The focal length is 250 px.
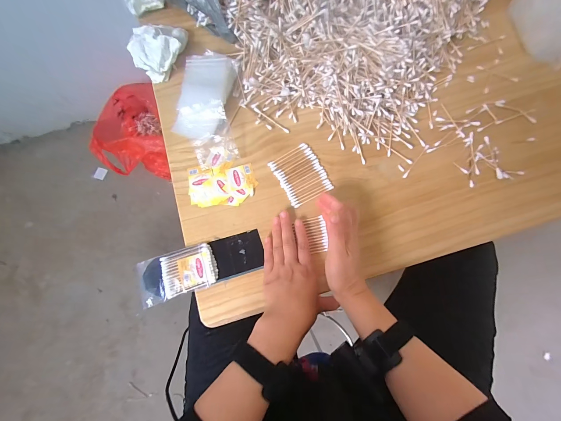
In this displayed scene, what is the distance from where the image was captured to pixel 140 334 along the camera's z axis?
0.854 m

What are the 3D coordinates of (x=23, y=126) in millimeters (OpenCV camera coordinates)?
(-937, -307, 926)

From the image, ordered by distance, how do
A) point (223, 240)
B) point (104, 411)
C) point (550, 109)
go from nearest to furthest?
1. point (223, 240)
2. point (550, 109)
3. point (104, 411)

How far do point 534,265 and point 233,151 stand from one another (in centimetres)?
117.1

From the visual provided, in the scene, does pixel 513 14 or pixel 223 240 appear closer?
pixel 223 240

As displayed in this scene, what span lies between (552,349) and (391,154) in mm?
1040

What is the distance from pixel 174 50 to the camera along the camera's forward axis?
0.428 metres

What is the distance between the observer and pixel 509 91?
1.456ft

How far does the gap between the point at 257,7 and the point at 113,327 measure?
99.3 centimetres

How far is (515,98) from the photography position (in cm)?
43.9

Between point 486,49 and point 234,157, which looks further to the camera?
point 486,49

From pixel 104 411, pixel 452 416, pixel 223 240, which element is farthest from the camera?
pixel 104 411

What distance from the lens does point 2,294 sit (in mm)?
892

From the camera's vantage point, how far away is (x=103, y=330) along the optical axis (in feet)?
2.806

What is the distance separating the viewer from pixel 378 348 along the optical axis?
0.272m

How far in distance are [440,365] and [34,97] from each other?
1358 mm

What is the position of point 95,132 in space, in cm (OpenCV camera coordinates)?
(-61.3, -25.8, 84.3)

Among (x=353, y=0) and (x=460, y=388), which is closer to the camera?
(x=460, y=388)

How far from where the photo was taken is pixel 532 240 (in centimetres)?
93.6

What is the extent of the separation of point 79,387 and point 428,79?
1.319 metres

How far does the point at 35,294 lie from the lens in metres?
0.936

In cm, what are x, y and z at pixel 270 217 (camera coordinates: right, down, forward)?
(-1.5, 1.1, 39.5)

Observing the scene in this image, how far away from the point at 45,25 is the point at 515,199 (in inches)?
53.26
